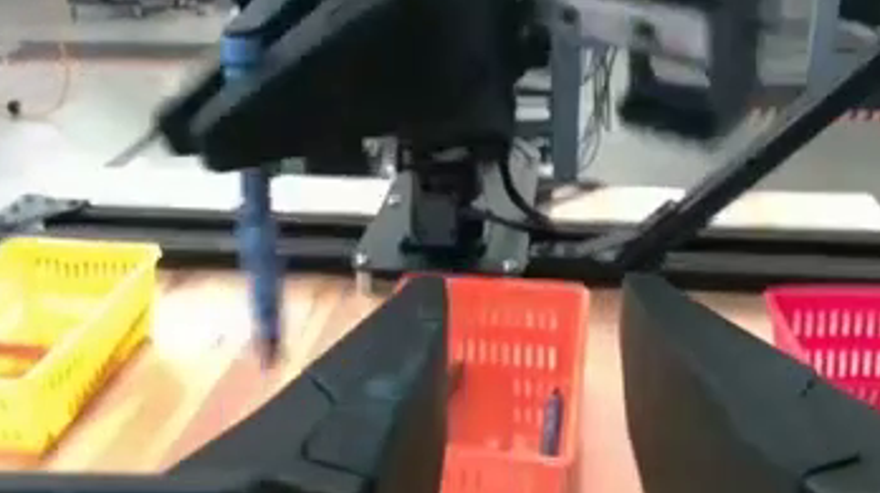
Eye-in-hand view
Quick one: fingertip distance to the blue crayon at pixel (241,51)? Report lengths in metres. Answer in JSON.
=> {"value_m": 0.112}
